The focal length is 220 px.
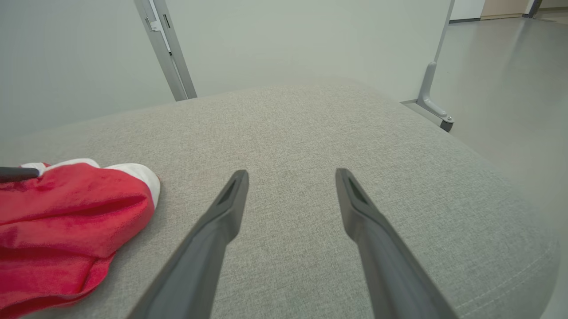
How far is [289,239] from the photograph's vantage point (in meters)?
0.19

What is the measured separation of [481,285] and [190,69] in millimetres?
820

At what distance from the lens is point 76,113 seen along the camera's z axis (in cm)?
68.5

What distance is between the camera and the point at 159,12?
1.987 feet

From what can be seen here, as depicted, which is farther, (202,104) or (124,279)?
(202,104)

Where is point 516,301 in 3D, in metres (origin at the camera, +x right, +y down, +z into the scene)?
(0.182, 0.111, 0.159)

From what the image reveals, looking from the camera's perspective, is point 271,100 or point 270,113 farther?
point 271,100

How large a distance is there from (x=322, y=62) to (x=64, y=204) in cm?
82.2

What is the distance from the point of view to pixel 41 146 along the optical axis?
1.102 feet

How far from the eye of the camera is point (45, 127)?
2.237 ft

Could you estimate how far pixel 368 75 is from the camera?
88.9 centimetres

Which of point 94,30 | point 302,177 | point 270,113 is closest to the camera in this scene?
point 302,177

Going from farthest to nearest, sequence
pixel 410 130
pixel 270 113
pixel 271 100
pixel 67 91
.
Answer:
pixel 67 91 → pixel 271 100 → pixel 270 113 → pixel 410 130

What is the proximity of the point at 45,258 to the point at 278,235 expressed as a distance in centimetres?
17.9

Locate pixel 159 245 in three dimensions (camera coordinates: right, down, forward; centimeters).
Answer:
(-11.0, 7.7, 19.2)

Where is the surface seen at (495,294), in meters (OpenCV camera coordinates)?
(0.164, 0.105, 0.160)

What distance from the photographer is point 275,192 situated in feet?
0.75

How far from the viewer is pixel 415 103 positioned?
105.1cm

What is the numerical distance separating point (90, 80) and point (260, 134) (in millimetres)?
683

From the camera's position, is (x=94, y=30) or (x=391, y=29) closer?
(x=94, y=30)

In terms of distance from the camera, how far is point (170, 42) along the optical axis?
65.6cm

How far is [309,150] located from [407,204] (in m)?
0.12

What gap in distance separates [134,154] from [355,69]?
82.4cm
